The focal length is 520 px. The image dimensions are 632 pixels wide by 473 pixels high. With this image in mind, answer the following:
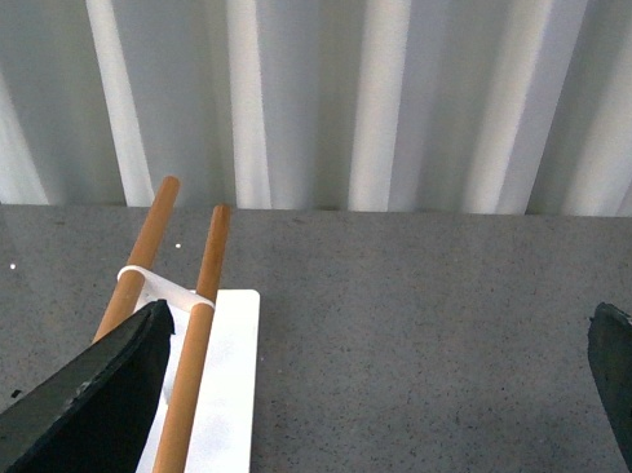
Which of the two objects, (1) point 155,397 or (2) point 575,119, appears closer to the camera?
(1) point 155,397

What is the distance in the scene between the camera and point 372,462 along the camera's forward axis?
37.4 cm

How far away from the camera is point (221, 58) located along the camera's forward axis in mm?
584

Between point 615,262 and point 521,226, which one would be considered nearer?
point 615,262

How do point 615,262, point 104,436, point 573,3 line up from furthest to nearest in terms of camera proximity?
1. point 615,262
2. point 573,3
3. point 104,436

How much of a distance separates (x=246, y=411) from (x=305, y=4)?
39.8 cm

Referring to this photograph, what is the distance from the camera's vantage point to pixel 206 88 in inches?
24.03

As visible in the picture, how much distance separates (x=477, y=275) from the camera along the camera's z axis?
0.56m

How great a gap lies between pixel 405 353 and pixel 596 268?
0.28m

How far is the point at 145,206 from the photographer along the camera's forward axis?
0.66 meters

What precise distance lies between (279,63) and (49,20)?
0.841 feet

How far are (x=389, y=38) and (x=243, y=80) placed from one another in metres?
0.16

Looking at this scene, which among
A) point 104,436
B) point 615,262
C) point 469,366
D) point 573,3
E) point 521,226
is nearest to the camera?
point 104,436

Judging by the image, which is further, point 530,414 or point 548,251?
point 548,251

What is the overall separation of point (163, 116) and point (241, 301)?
243 millimetres

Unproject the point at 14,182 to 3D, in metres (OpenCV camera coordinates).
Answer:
(-0.373, -0.067, 0.640)

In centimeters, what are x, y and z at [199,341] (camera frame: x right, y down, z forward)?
(-6.8, 6.2, 30.7)

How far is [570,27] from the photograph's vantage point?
1.738ft

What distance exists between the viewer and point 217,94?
61.4 cm

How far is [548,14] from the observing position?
0.51m

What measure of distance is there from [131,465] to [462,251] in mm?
546

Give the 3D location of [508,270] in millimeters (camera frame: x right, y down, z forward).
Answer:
(213, 38, 567)

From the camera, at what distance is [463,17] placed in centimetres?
54.9
